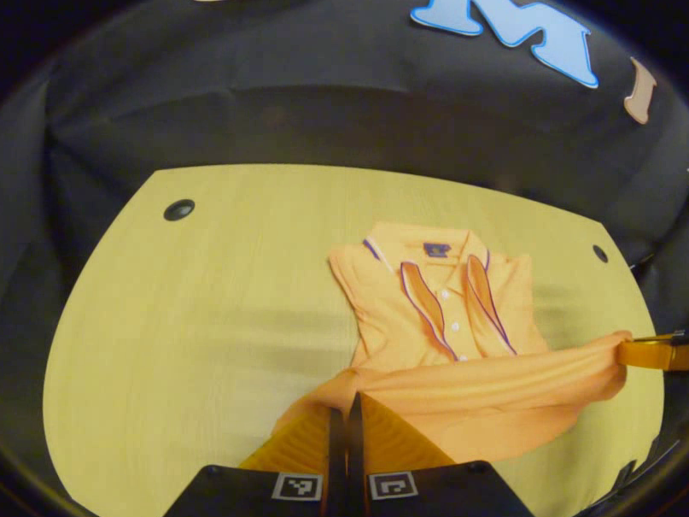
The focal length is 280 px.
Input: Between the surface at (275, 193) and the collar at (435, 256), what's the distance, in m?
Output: 0.298 m
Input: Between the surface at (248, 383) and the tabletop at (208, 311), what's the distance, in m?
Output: 0.115 m
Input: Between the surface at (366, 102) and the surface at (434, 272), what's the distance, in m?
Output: 0.349 m
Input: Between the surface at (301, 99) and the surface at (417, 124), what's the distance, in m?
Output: 0.215 m
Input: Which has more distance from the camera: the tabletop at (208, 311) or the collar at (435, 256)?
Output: The collar
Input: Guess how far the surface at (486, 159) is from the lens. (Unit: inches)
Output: 19.1 in
